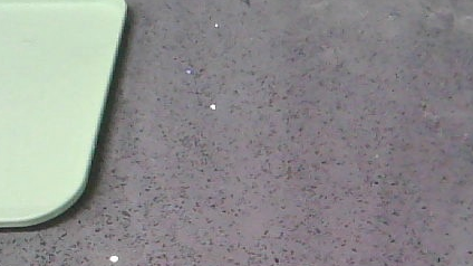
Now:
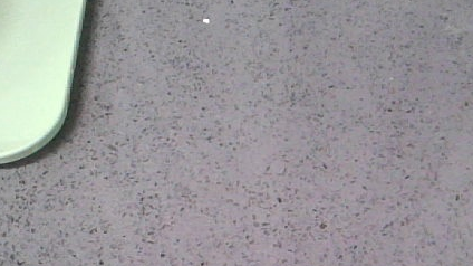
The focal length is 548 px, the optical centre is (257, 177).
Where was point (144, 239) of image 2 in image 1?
out of view
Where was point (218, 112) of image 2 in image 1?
[222, 183]
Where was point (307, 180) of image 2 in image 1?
[302, 243]
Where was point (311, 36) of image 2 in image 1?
[306, 120]
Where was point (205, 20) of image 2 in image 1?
[212, 106]
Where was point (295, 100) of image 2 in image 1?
[291, 173]
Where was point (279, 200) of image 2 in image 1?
[276, 260]
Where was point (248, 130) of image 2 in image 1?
[248, 199]
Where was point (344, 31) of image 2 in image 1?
[334, 116]
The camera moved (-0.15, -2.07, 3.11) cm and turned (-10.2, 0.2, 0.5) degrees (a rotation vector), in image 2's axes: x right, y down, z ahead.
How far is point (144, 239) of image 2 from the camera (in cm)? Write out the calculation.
In image 1: out of view, so can't triangulate
Depth by eye ≈ 27.8 cm
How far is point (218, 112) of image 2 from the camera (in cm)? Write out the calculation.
In image 1: (222, 183)
Lens distortion: small
With the camera's turn undone = (222, 183) rotated by (10.2, -0.2, -0.5) degrees = (219, 85)
Disparity in y = 85 − 112 = -27 px
Pixels from centre = 85 − 177 = -92 px
Depth = (focal length × move down − pixels from centre × move ahead) / disparity = (548 × (-2.07) − (-92) × 3.11) / (-27) = (-1134.36 − (-286.12)) / (-27) = -848.24 / (-27) = 31.4 cm
